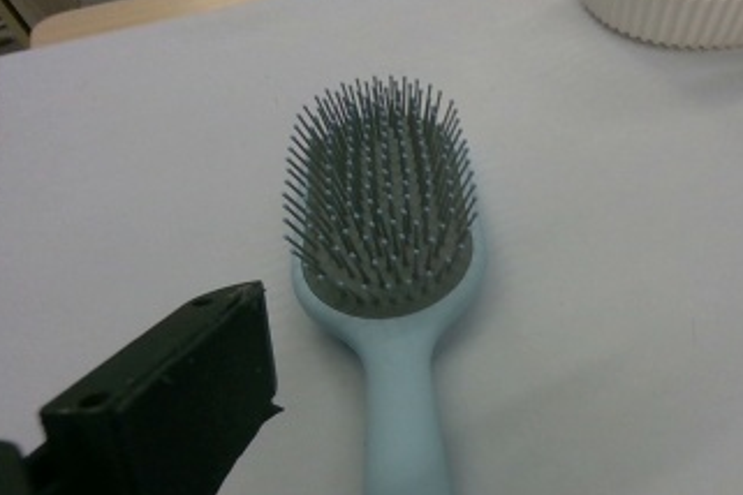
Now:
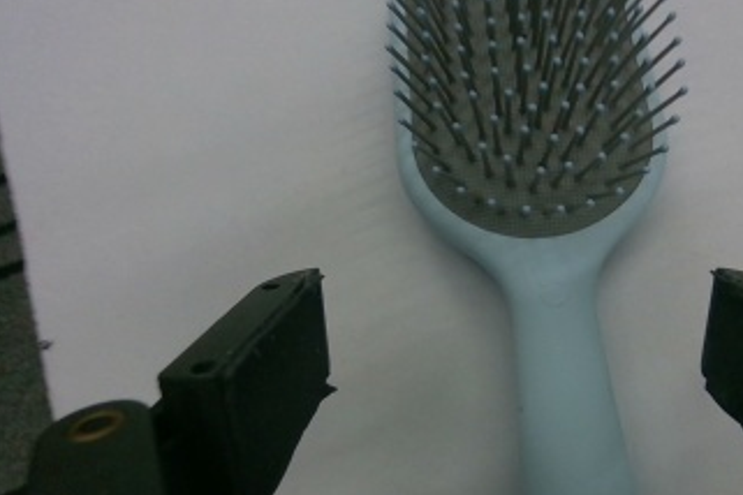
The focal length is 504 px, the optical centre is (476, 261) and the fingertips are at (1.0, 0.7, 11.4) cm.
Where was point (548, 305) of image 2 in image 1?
[392, 369]
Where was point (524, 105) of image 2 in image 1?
[369, 223]
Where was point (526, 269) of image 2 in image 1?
[376, 341]
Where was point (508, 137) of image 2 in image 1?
[363, 248]
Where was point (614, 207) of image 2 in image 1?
[444, 294]
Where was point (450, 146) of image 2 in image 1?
[326, 259]
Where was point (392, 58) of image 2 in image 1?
[286, 211]
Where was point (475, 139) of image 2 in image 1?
[343, 251]
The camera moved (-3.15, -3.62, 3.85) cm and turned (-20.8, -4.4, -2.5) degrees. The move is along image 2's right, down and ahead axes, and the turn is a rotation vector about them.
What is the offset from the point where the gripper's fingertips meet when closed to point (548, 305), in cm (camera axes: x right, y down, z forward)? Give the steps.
In image 1: (392, 369)
Lens distortion: small
Without the rotation = (392, 369) rotated by (20.8, 4.4, 2.5) degrees = (432, 181)
Disparity in y = 181 − 305 = -124 px
Pixels from centre = 181 − 261 = -80 px
Depth = (focal length × move down − pixels from centre × move ahead) ÷ disparity = (504 × (-3.62) − (-80) × 3.85) ÷ (-124) = (-1824.48 − (-308)) ÷ (-124) = -1516.48 ÷ (-124) = 12.2 cm
Right of the camera = (x − centre x) × depth ÷ focal length = (548 − 476) × 12.2 ÷ 504 = 1.7 cm
Down from the camera = (y − centre y) × depth ÷ focal length = (305 − 261) × 12.2 ÷ 504 = 1.1 cm
Offset = (right, down, depth) − fingertips = (1.7, 1.1, 12.2) − (1.0, 0.7, 11.4) = (0.7, 0.4, 0.8) cm
Between the fingers? maybe
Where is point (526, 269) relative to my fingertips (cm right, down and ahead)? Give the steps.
In image 1: (376, 341)
Lens distortion: small
Without the rotation = (376, 341) rotated by (20.8, 4.4, 2.5) degrees = (416, 152)
Disparity in y = 152 − 269 = -117 px
Pixels from centre = 152 − 261 = -109 px
Depth = (focal length × move down − pixels from centre × move ahead) ÷ disparity = (504 × (-3.62) − (-109) × 3.85) ÷ (-117) = (-1824.48 − (-419.65)) ÷ (-117) = -1404.83 ÷ (-117) = 12.0 cm
Right of the camera = (x − centre x) × depth ÷ focal length = (526 − 476) × 12.0 ÷ 504 = 1.2 cm
Down from the camera = (y − centre y) × depth ÷ focal length = (269 − 261) × 12.0 ÷ 504 = 0.2 cm
Offset = (right, down, depth) − fingertips = (1.2, 0.2, 12.0) − (1.0, 0.7, 11.4) = (0.2, -0.5, 0.6) cm
Between the fingers? maybe
